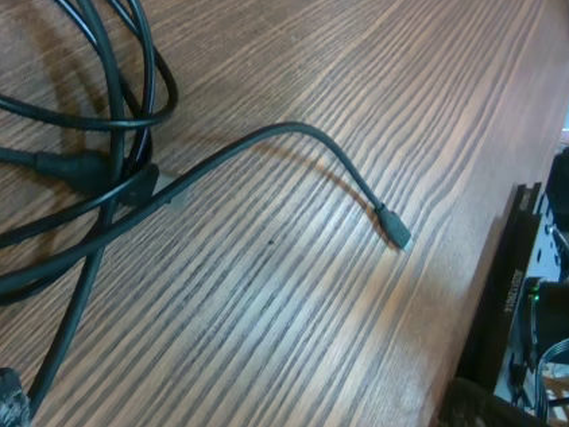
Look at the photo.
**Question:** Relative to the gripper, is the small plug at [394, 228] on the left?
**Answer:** no

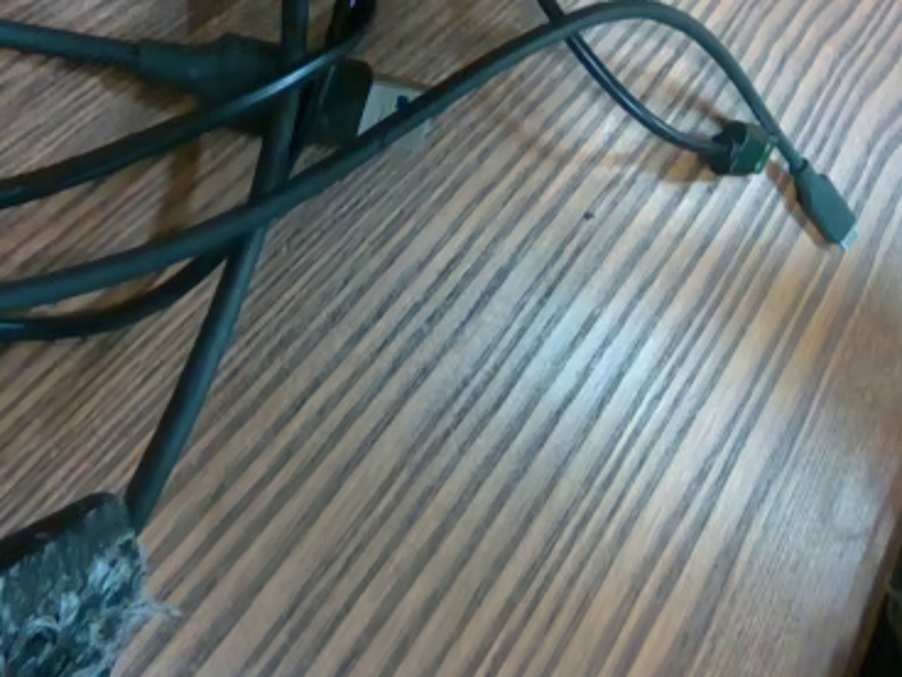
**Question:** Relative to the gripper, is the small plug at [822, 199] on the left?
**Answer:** no

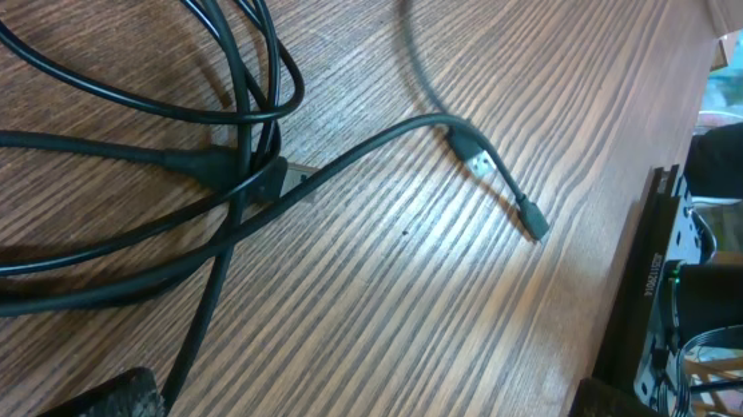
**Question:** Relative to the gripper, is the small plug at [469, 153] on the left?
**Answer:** no

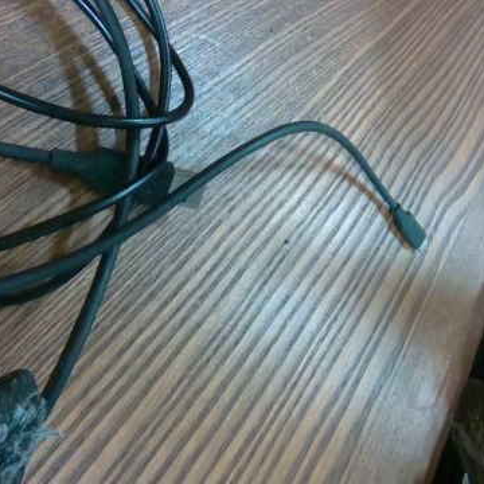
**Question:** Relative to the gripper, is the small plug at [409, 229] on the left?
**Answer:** no

